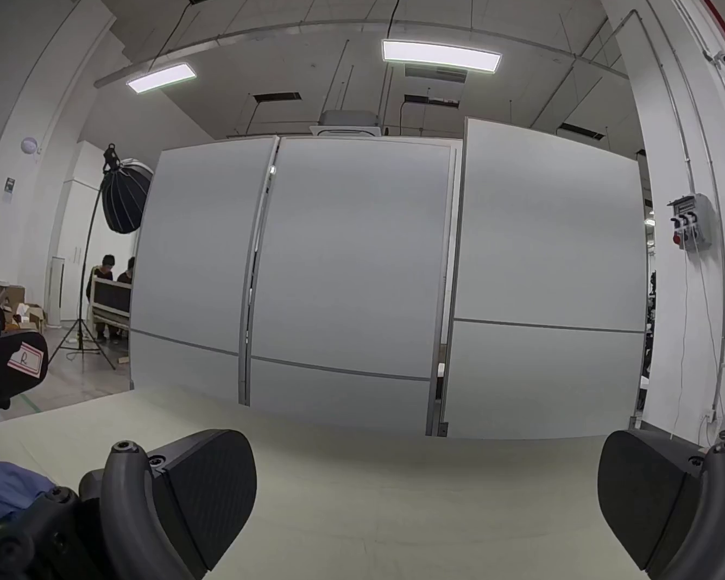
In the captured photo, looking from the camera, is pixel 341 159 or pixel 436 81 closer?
pixel 341 159

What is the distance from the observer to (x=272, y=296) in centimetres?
155.5

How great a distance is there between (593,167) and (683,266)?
109.1 centimetres

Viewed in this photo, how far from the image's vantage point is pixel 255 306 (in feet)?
5.144

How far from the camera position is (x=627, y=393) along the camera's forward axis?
1.202 metres

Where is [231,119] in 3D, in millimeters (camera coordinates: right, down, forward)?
(-3864, -4625, 7420)

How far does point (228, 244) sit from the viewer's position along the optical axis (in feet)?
5.269

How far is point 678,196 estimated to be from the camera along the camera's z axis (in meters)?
1.389

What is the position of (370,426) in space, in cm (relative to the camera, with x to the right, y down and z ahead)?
(1.8, 66.4, 142.7)

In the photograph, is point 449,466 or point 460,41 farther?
point 460,41

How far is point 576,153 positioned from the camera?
1338mm

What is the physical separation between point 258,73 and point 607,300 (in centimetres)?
732.3

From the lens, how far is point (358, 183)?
4.997ft

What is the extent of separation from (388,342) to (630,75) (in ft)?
11.460

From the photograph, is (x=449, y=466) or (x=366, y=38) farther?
(x=366, y=38)

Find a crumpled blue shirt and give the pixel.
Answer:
(11, 488)

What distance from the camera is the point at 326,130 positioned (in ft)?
13.783

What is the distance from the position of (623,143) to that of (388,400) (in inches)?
318.42
